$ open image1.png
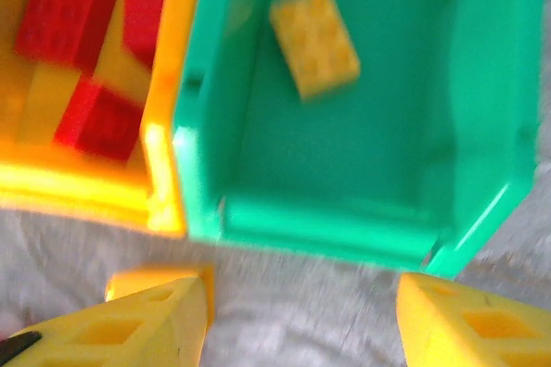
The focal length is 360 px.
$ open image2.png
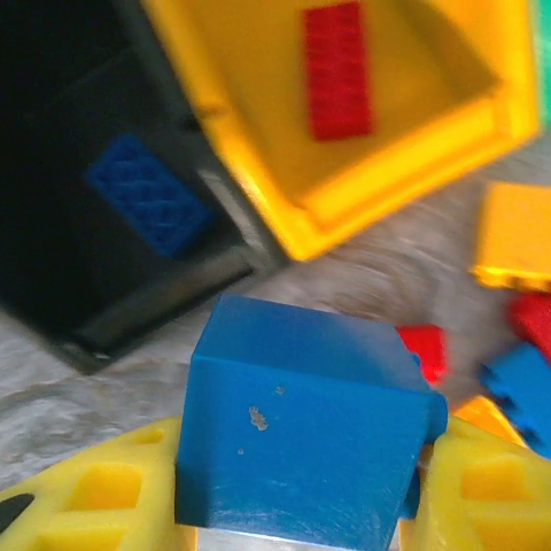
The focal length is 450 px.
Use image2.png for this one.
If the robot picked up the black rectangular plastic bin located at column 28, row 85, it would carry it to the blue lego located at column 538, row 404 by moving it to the right in the frame.
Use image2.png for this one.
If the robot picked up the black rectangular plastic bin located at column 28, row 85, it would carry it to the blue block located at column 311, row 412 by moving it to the right in the frame.
